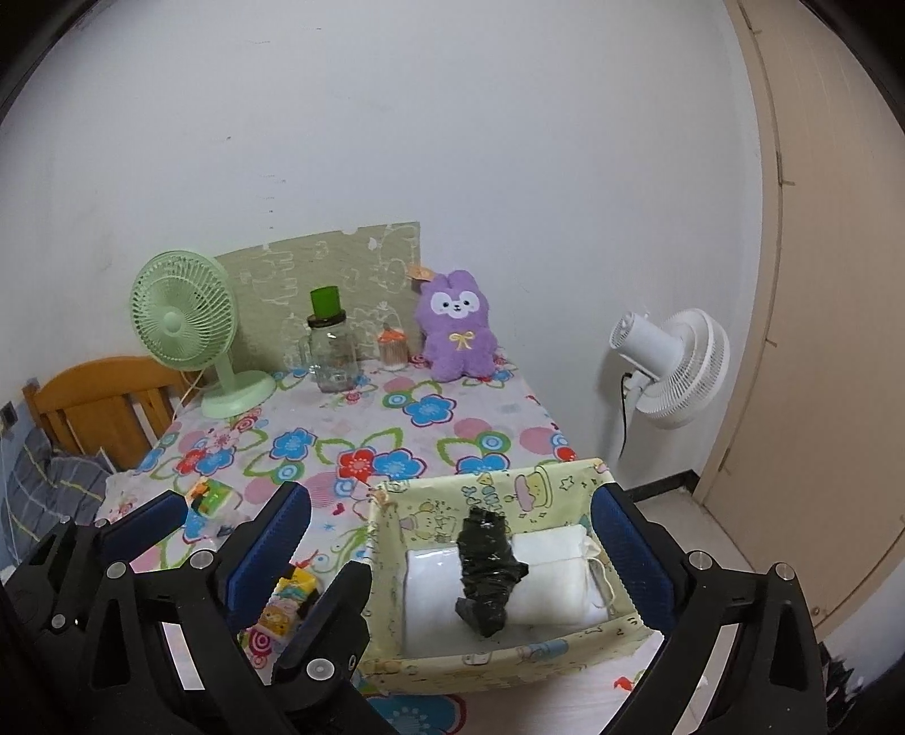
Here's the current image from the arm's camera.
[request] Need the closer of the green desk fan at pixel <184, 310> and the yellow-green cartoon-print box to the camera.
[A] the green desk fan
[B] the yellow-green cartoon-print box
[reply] [B]
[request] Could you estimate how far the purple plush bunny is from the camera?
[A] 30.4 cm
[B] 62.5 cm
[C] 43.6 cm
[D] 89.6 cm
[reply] [B]
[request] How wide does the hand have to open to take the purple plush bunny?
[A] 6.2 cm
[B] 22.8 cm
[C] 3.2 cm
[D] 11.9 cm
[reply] [D]
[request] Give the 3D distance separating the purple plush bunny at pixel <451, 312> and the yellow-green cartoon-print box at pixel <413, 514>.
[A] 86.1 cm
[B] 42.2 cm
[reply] [B]
